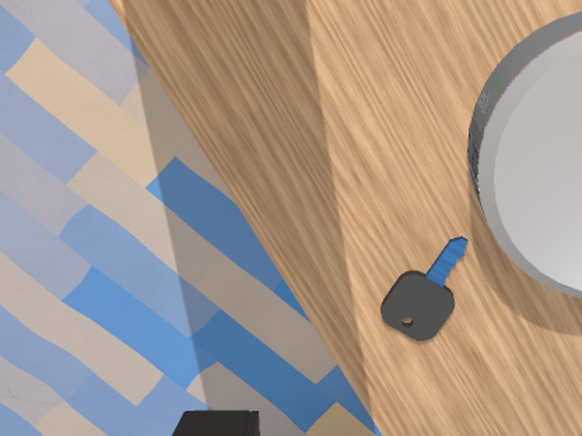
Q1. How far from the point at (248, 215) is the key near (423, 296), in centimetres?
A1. 6.5

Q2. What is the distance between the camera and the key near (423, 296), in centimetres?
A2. 29.1

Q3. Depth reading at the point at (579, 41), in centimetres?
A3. 22.8

